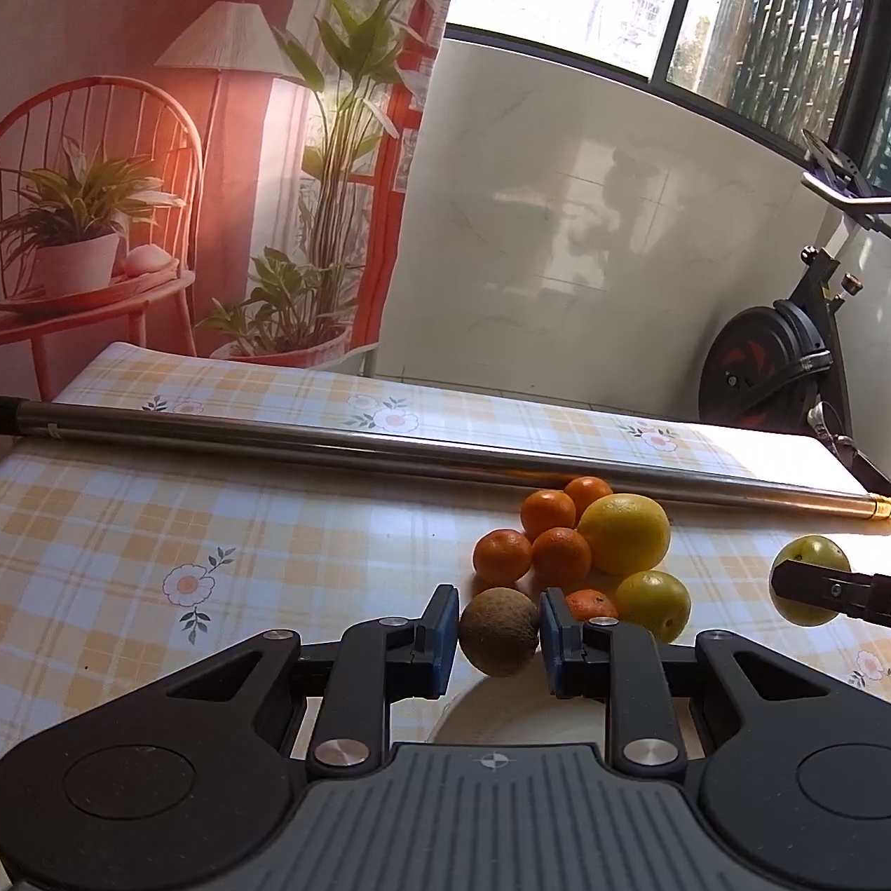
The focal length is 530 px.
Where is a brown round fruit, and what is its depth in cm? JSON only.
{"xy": [499, 621], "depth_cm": 13.7}
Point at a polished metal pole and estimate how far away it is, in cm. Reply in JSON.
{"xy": [328, 447], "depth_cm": 35.2}
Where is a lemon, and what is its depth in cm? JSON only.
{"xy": [624, 530], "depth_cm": 32.2}
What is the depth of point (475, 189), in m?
1.212
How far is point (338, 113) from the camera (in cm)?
76.8
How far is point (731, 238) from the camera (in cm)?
136.4
